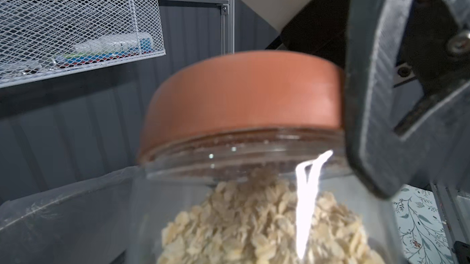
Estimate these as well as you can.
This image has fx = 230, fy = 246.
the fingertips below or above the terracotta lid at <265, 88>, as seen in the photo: Below.
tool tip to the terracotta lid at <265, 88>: 7cm.
